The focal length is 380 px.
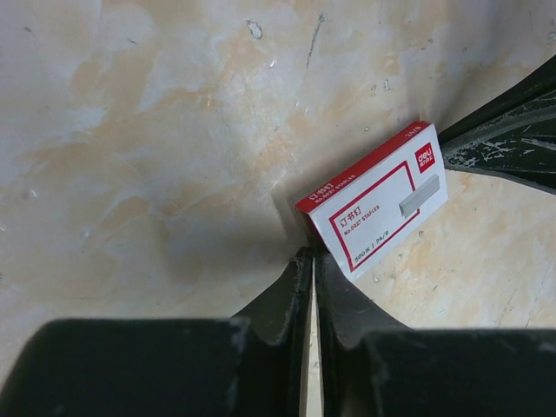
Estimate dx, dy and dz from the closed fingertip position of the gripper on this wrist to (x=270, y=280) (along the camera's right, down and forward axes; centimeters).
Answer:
(-1.7, 0.9, 0.0)

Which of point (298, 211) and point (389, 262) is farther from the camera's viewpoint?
point (389, 262)

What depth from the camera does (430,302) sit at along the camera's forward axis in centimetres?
20.0

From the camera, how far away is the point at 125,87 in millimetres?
109

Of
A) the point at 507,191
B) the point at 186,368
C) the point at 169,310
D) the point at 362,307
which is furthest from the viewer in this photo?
the point at 507,191

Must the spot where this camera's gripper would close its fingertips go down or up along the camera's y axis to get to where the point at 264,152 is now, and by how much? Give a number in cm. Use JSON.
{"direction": "up", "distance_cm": 3.9}

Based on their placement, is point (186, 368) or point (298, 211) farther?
point (298, 211)

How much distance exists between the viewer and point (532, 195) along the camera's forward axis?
216mm

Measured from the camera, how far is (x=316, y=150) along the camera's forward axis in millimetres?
141

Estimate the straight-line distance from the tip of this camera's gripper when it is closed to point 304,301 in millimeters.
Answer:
58

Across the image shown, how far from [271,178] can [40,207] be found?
6.9 centimetres

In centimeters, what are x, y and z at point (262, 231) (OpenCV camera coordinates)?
(-0.5, 0.9, 14.1)

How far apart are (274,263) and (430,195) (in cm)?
7.4

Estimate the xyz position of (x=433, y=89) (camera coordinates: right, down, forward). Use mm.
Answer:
(68, -52, 158)

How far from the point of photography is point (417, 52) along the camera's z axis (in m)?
0.148

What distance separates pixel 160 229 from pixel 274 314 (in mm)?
58

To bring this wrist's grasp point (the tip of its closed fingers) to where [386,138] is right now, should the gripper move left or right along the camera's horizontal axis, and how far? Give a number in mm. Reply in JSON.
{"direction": "right", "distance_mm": 31}

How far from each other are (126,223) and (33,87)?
43 mm

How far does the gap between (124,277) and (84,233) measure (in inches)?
0.74

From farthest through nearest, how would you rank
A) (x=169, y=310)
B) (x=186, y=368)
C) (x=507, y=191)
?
1. (x=507, y=191)
2. (x=169, y=310)
3. (x=186, y=368)

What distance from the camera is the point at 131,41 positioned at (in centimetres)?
10.6

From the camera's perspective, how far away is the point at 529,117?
0.124 metres

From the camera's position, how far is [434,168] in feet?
0.507

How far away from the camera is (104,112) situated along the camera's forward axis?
0.108 metres

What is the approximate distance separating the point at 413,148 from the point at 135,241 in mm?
108

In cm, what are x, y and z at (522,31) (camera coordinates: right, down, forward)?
(12.0, -8.7, 17.2)

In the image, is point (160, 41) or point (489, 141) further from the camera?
point (489, 141)
